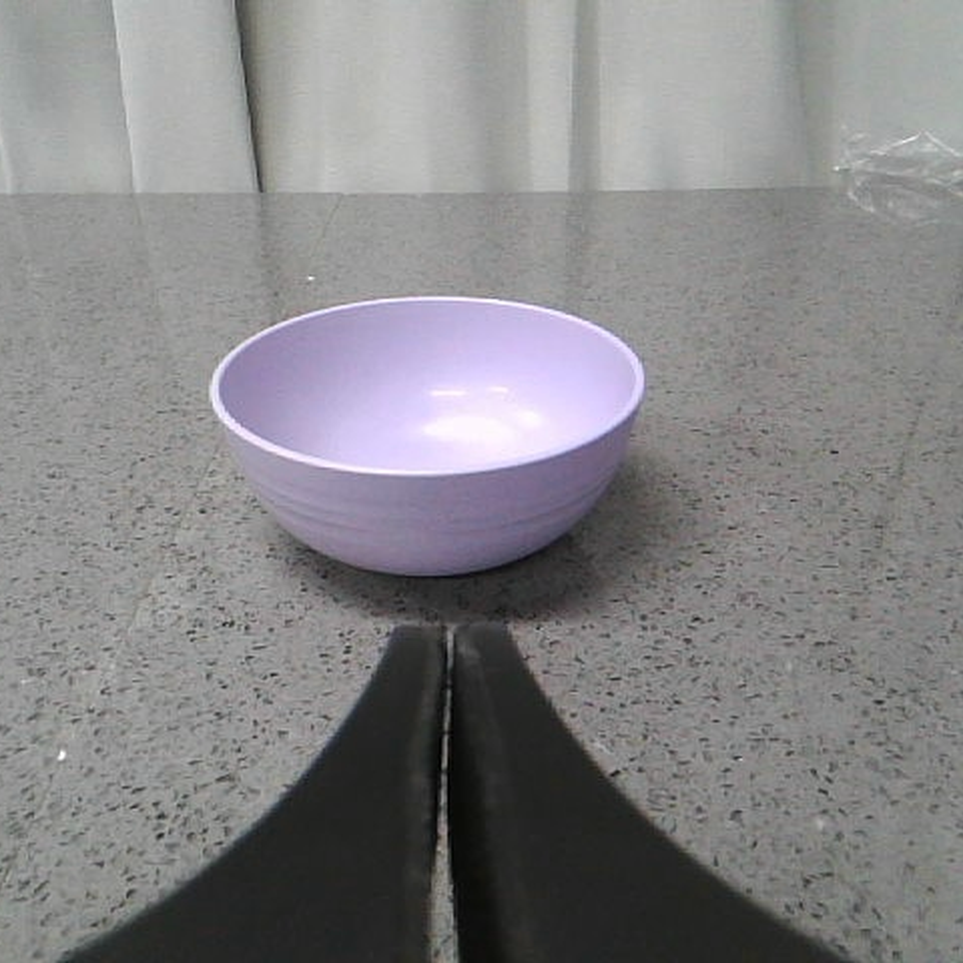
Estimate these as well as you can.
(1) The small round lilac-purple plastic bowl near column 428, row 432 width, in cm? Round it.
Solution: Around 11 cm across.
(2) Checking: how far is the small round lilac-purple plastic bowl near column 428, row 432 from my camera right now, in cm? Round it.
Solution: About 37 cm.
